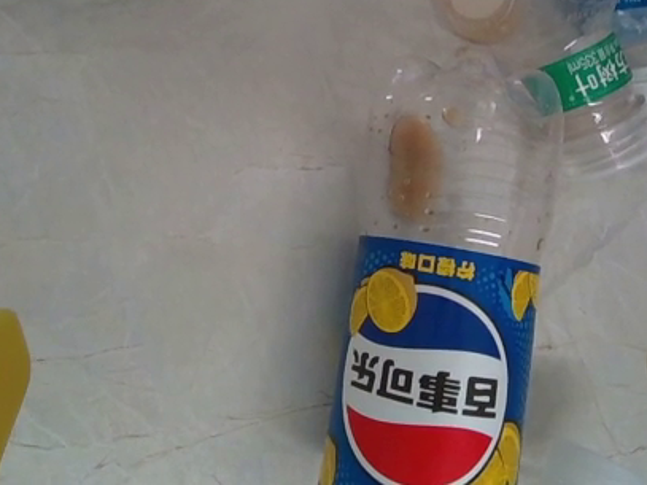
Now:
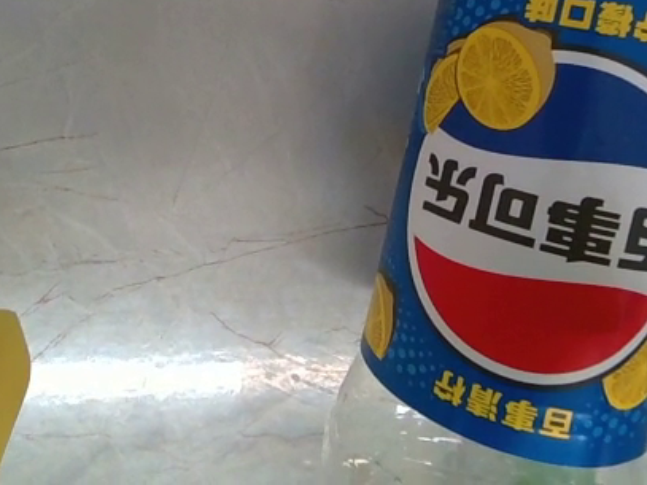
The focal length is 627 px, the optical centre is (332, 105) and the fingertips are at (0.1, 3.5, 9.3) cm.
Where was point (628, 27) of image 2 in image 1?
[453, 271]
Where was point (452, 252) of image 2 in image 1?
[367, 411]
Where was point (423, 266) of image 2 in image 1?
[351, 422]
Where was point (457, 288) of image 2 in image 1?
[371, 435]
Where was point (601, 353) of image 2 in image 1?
[459, 472]
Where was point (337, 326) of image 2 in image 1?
[300, 483]
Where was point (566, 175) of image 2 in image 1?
[428, 358]
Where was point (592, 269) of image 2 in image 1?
[447, 416]
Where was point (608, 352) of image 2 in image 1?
[463, 471]
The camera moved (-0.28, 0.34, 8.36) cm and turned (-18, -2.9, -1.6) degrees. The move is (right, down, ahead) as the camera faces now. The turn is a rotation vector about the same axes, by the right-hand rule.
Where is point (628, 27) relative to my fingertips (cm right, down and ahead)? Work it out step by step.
Same point in image 1: (453, 271)
Lens distortion: small
Corrected for the turn = (453, 271) rotated by (18, 2.9, 1.6) degrees = (480, 75)
Shift in x = 480 − 628 = -148 px
Pixels from centre = 480 − 332 = 148 px
Depth = (focal length × move right − pixels from centre × move ahead) ÷ shift = (627 × (-0.28) − 148 × 8.36) ÷ (-148) = (-175.56 − 1237.28) ÷ (-148) = -1412.84 ÷ (-148) = 9.5 cm
Right of the camera = (x − centre x) × depth ÷ focal length = (628 − 332) × 9.5 ÷ 627 = 4.5 cm
Down from the camera = (y − centre y) × depth ÷ focal length = (27 − 105) × 9.5 ÷ 627 = -1.2 cm
Offset = (right, down, depth) − fingertips = (4.5, -1.2, 9.5) − (0.1, 3.5, 9.3) = (4.4, -4.7, 0.2) cm
Would closing now pinch that exact spot? no
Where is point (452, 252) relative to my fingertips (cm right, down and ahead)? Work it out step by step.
Same point in image 1: (367, 411)
Lens distortion: small
Corrected for the turn = (367, 411) rotated by (18, 2.9, 1.6) degrees = (389, 195)
Shift in x = 389 − 452 = -63 px
Pixels from centre = 389 − 332 = 57 px
Depth = (focal length × move right − pixels from centre × move ahead) ÷ shift = (627 × (-0.28) − 57 × 8.36) ÷ (-63) = (-175.56 − 476.52) ÷ (-63) = -652.08 ÷ (-63) = 10.4 cm
Right of the camera = (x − centre x) × depth ÷ focal length = (452 − 332) × 10.4 ÷ 627 = 2.0 cm
Down from the camera = (y − centre y) × depth ÷ focal length = (252 − 105) × 10.4 ÷ 627 = 2.4 cm
Offset = (right, down, depth) − fingertips = (2.0, 2.4, 10.4) − (0.1, 3.5, 9.3) = (1.9, -1.1, 1.1) cm
Would closing now pinch that exact spot? maybe
